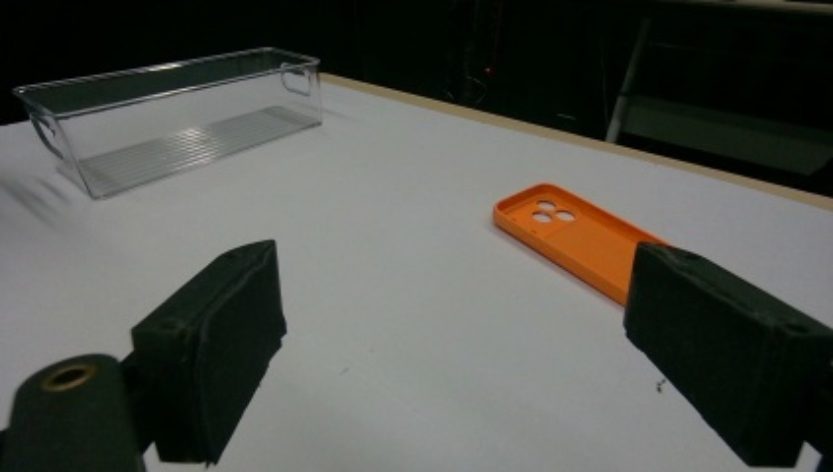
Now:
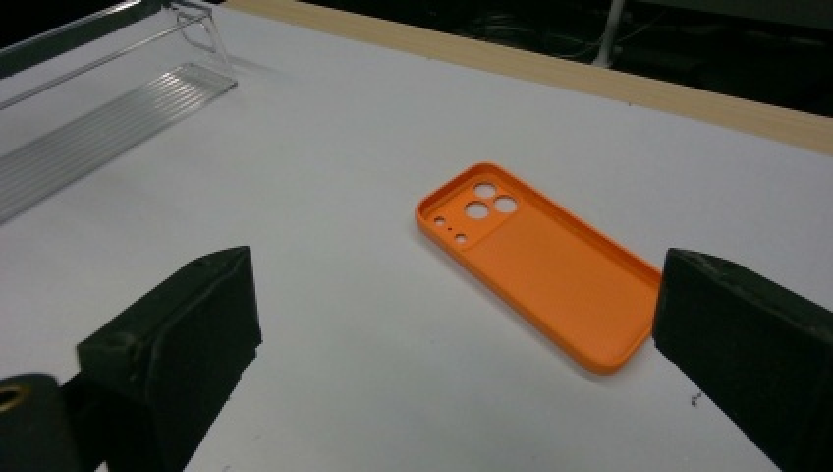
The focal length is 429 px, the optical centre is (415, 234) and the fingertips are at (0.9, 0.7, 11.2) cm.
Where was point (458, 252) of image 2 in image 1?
[536, 238]
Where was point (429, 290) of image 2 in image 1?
[509, 264]
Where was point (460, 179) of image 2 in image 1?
[529, 193]
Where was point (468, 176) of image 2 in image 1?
[534, 192]
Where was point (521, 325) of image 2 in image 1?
[592, 293]
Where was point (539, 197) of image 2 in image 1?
[595, 210]
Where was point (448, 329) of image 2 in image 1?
[530, 290]
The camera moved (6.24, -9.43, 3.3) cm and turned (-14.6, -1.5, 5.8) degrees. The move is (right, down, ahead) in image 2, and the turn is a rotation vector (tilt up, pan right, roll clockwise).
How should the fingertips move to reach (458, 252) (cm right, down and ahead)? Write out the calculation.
Same point in image 1: (536, 238)
Lens distortion: small
Corrected for the turn = (536, 238) rotated by (14.6, 1.5, -5.8) degrees = (547, 113)
Parallax in y = 113 - 252 = -139 px
Pixels from centre = 113 - 234 = -121 px
Depth = (focal length * move down - pixels from centre * move ahead) / parallax = (429 * (-9.43) - (-121) * 3.3) / (-139) = (-4045.47 - (-399.3)) / (-139) = -3646.17 / (-139) = 26.2 cm
Right of the camera = (x - centre x) * depth / focal length = (458 - 415) * 26.2 / 429 = 2.6 cm
Down from the camera = (y - centre y) * depth / focal length = (252 - 234) * 26.2 / 429 = 1.1 cm
Offset = (right, down, depth) - fingertips = (2.6, 1.1, 26.2) - (0.9, 0.7, 11.2) = (1.7, 0.4, 15.0) cm
If I closed now, would that point be between the fingertips? no
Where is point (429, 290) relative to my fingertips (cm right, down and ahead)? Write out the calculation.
Same point in image 1: (509, 264)
Lens distortion: small
Corrected for the turn = (509, 264) rotated by (14.6, 1.5, -5.8) degrees = (520, 143)
Parallax in y = 143 - 290 = -147 px
Pixels from centre = 143 - 234 = -91 px
Depth = (focal length * move down - pixels from centre * move ahead) / parallax = (429 * (-9.43) - (-91) * 3.3) / (-147) = (-4045.47 - (-300.3)) / (-147) = -3745.17 / (-147) = 25.5 cm
Right of the camera = (x - centre x) * depth / focal length = (429 - 415) * 25.5 / 429 = 0.8 cm
Down from the camera = (y - centre y) * depth / focal length = (290 - 234) * 25.5 / 429 = 3.3 cm
Offset = (right, down, depth) - fingertips = (0.8, 3.3, 25.5) - (0.9, 0.7, 11.2) = (-0.1, 2.6, 14.3) cm
If I closed now, would that point be between the fingertips? no
